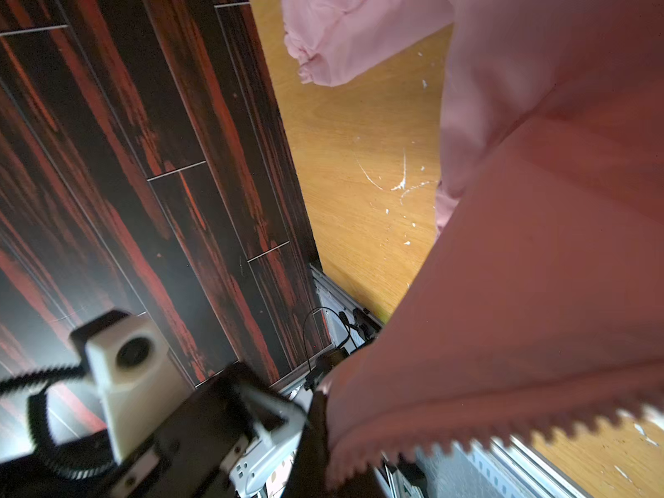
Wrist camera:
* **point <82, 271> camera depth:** 50.5 centimeters
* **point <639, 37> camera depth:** 11.6 centimeters
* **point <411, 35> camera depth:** 23.2 centimeters
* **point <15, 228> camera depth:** 44.5 centimeters
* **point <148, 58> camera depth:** 47.1 centimeters
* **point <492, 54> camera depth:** 15.2 centimeters
